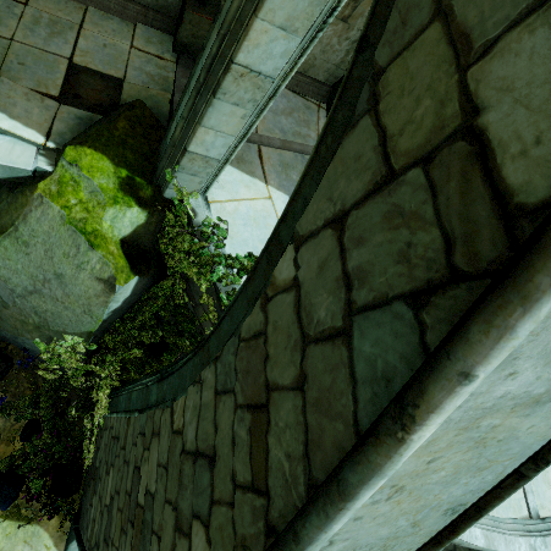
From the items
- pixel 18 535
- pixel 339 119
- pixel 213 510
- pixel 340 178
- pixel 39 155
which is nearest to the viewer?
pixel 340 178

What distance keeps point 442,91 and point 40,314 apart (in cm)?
675

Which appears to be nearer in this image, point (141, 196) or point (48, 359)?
point (141, 196)

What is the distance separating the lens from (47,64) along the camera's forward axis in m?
5.42

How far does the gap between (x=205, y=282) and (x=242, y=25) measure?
333 centimetres

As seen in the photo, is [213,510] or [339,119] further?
[213,510]

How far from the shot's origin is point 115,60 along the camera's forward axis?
19.6 feet

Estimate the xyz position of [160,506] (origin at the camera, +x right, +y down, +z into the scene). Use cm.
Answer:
(-80, 158, 288)

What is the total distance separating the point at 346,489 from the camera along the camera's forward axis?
118 centimetres

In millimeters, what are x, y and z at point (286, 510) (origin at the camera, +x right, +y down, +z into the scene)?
(35, 826, 1508)

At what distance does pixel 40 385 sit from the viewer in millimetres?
7296

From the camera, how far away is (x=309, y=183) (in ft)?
5.92

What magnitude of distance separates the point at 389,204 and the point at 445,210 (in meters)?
0.22

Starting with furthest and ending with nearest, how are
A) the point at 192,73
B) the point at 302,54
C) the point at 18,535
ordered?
the point at 18,535
the point at 192,73
the point at 302,54

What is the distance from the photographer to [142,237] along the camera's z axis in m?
5.93

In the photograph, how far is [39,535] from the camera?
7.00m

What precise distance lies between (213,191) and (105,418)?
3.91 meters

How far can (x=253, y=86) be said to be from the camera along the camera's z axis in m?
3.80

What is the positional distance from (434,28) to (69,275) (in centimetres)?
566

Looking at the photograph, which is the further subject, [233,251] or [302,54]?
[233,251]

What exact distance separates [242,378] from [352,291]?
90 cm

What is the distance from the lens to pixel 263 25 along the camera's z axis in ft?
10.3

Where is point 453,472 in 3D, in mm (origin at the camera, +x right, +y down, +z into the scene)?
(566, 616, 1354)
